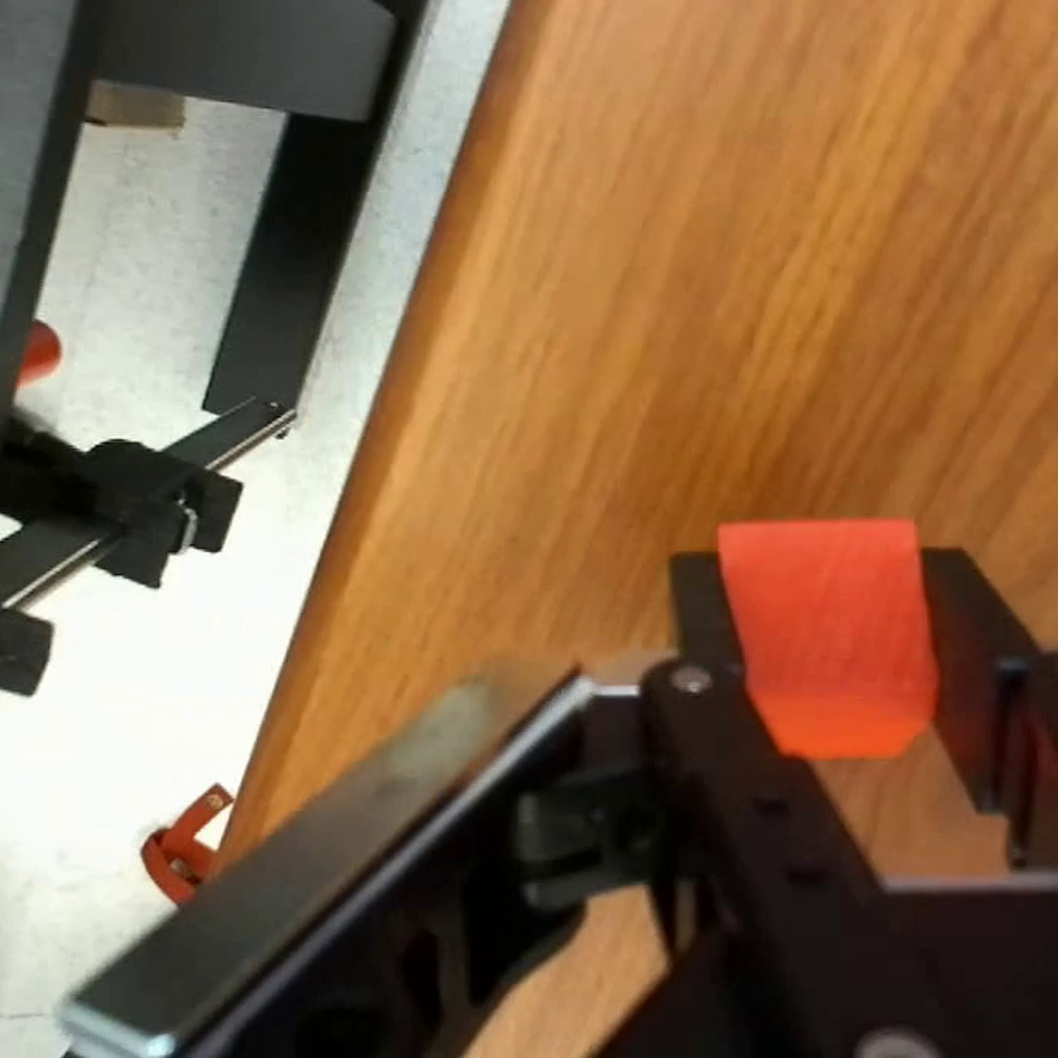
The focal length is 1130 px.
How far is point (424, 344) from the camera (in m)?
0.18
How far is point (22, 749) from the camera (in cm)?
98.7
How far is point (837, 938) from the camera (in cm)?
8.0
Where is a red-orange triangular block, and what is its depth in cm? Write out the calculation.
Location: (823, 576)
Opposite edges: (815, 522), (848, 756)
Span in pixels = √((848 - 815)² + (756 - 522)²) = 236 px
Real span ≈ 3.3 cm
Distance = focal length × real span / span in pixels = 1130 × 3.3 / 236 = 15.8 cm
